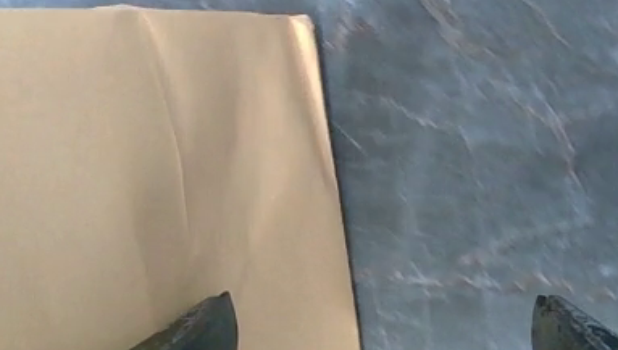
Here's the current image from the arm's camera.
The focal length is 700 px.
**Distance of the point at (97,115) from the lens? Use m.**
Approx. 0.152 m

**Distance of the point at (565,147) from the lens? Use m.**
Approx. 0.156 m

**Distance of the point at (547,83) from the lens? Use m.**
Approx. 0.156 m

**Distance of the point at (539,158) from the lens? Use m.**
Approx. 0.160 m

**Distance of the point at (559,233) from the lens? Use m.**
Approx. 0.160 m

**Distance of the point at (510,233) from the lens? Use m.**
Approx. 0.167 m

